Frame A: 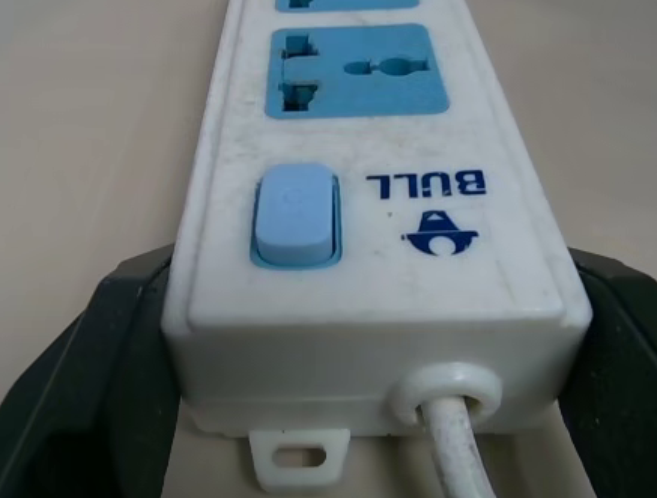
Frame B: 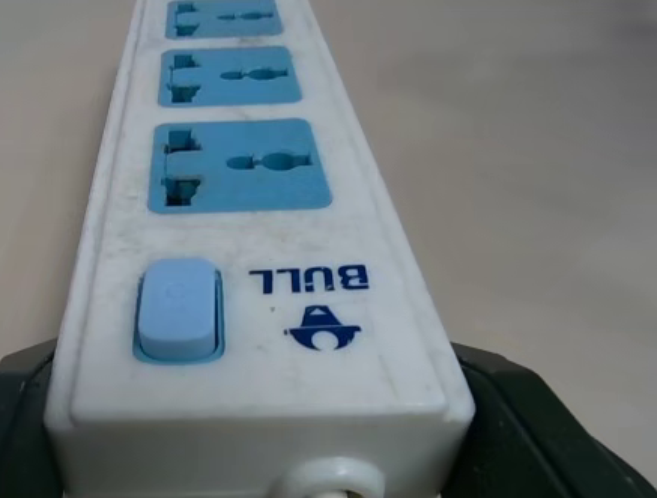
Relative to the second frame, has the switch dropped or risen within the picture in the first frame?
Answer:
risen
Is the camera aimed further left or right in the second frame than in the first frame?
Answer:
right
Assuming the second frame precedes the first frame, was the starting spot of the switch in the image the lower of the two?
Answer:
yes
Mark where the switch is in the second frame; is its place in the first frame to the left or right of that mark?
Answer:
right
